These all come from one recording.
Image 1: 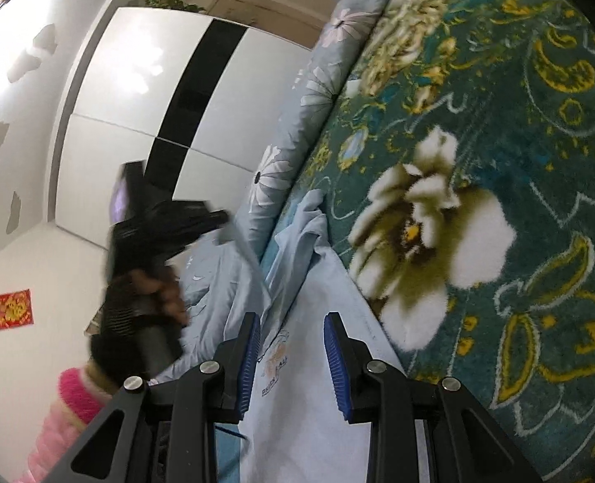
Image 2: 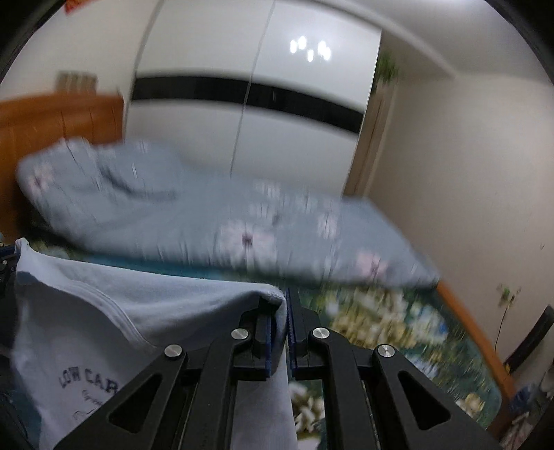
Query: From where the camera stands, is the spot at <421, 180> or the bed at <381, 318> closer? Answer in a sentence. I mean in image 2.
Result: Depth-wise, of the spot at <421, 180> and the bed at <381, 318>, the nearer is the bed at <381, 318>.
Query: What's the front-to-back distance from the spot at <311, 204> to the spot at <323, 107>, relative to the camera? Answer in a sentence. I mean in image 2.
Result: From the viewpoint, the spot at <323, 107> is farther than the spot at <311, 204> by approximately 0.316 m.
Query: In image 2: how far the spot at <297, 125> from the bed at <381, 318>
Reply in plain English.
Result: Straight-line distance, the spot at <297, 125> to the bed at <381, 318>: 1.581 m.
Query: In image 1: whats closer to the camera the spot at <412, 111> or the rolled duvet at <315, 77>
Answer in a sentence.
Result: Between the spot at <412, 111> and the rolled duvet at <315, 77>, the one that comes first in depth is the spot at <412, 111>.
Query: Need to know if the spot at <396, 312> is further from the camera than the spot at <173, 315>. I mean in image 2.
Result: Yes
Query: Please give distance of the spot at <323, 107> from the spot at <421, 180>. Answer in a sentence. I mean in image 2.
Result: The estimated distance from the spot at <421, 180> to the spot at <323, 107> is 1.577 m.
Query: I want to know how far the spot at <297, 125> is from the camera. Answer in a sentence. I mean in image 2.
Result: The distance between the lens and the spot at <297, 125> is 1.598 m.
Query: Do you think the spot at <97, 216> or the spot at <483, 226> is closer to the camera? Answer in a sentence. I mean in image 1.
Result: Between the spot at <97, 216> and the spot at <483, 226>, the lens is nearest to the spot at <483, 226>.
